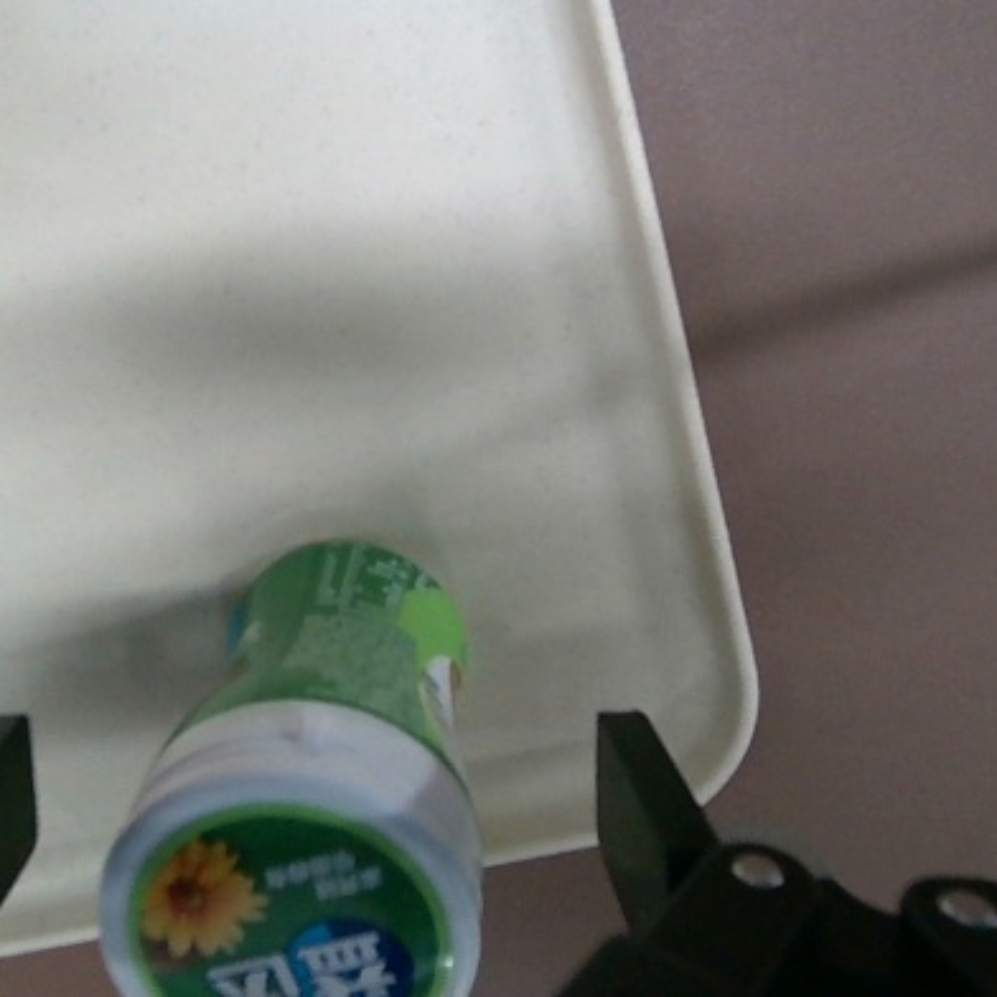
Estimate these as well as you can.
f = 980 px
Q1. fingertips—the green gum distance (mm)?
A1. About 22 mm.

